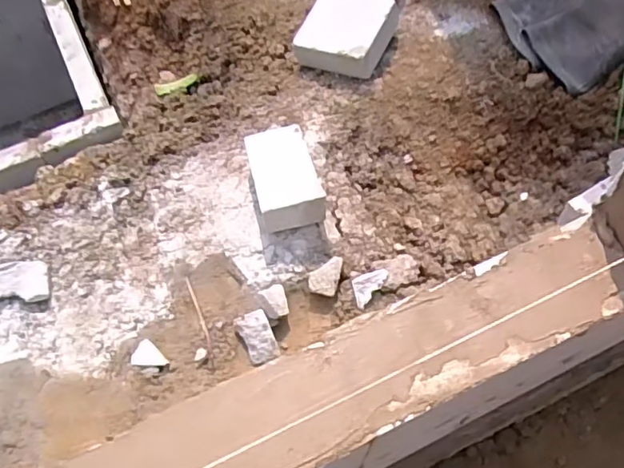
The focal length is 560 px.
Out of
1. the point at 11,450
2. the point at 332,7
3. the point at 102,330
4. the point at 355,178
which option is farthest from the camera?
the point at 332,7

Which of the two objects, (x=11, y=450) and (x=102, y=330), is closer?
(x=11, y=450)

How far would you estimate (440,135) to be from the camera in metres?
1.264

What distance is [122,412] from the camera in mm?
902

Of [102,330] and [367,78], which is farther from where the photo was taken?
[367,78]

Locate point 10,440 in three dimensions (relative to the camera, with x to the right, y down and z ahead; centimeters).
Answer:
(-46.3, 31.6, 86.6)

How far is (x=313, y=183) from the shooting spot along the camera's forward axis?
0.993 m

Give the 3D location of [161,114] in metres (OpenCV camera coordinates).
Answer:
(-0.356, -0.281, 1.334)

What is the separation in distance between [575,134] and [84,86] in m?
1.315

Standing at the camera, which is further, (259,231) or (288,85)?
(288,85)

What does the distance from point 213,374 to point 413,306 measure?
0.509m

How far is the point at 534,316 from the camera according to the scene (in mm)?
516

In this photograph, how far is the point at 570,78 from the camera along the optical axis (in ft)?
4.254

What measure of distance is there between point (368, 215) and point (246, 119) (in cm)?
37.5

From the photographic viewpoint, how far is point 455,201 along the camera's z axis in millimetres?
1233

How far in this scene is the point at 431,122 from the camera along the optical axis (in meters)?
1.261

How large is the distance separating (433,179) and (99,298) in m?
0.724

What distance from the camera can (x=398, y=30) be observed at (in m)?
1.295

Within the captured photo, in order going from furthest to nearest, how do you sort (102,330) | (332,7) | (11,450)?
1. (332,7)
2. (102,330)
3. (11,450)

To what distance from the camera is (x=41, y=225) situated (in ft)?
3.361

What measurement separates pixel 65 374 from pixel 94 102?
36.97 inches

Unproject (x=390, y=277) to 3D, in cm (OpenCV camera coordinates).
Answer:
(14.1, 7.8, 101.0)

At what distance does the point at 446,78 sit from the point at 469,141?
0.150 m
